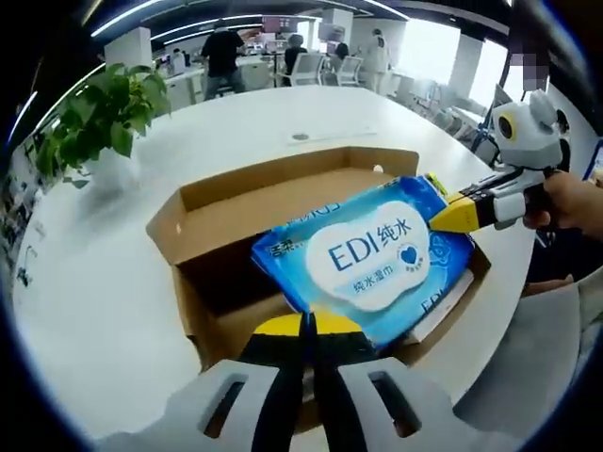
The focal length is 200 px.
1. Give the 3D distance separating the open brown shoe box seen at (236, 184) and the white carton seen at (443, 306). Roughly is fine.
31 centimeters
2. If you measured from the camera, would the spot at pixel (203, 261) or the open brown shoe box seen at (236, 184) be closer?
The spot at pixel (203, 261).
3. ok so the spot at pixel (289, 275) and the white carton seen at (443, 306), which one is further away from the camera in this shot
It's the white carton seen at (443, 306).
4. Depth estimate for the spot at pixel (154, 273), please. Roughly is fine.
Looks like 21 centimeters.
